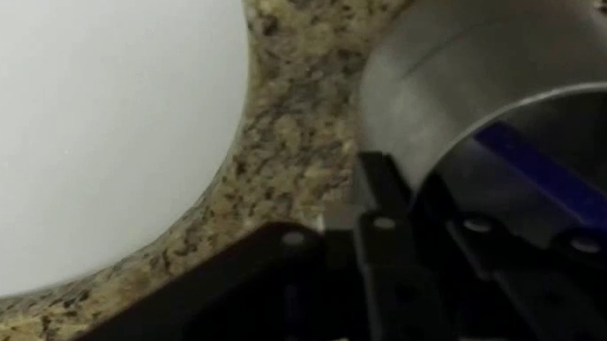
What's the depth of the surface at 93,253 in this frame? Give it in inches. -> 13.9 inches
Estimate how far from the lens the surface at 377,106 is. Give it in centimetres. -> 18.7 centimetres
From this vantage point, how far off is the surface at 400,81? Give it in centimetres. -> 17.7 centimetres
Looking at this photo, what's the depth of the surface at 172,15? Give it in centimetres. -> 28.0 centimetres
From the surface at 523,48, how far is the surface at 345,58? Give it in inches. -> 5.3 inches
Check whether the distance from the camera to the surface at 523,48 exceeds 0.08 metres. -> Yes
